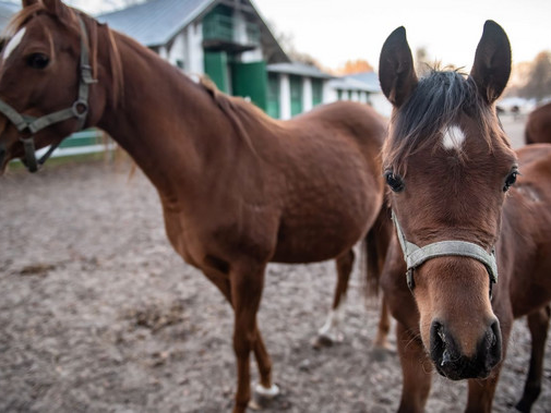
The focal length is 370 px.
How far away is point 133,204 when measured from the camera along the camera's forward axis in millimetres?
7534

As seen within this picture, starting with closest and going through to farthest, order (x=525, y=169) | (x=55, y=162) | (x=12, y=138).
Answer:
(x=12, y=138), (x=525, y=169), (x=55, y=162)

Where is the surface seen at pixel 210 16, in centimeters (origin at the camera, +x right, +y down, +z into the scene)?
(-303, -876, 1715)

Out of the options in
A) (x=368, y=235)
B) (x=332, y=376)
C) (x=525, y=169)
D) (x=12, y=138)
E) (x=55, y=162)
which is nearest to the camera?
(x=12, y=138)

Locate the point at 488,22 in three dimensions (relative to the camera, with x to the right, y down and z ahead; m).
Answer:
(0.70, -0.61, 1.25)

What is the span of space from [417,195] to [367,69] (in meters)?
62.6

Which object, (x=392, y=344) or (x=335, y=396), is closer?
(x=335, y=396)

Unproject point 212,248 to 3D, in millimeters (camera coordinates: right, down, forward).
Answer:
(-346, 232, 2023)

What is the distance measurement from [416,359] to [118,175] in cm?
210

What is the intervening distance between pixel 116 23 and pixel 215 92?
19.0m

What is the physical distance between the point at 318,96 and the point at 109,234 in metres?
21.4

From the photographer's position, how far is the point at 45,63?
1774 mm

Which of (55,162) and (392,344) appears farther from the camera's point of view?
(55,162)

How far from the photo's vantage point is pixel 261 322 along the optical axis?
3331 mm

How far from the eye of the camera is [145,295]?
376 cm

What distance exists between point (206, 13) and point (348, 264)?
1678cm

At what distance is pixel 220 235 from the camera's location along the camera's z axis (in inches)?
79.2

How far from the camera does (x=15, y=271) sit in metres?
4.29

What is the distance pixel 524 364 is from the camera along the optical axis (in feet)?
9.05

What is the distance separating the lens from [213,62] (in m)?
16.1

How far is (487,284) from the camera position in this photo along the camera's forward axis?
1.08m

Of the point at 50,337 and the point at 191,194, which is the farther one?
the point at 50,337

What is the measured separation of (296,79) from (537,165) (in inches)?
852
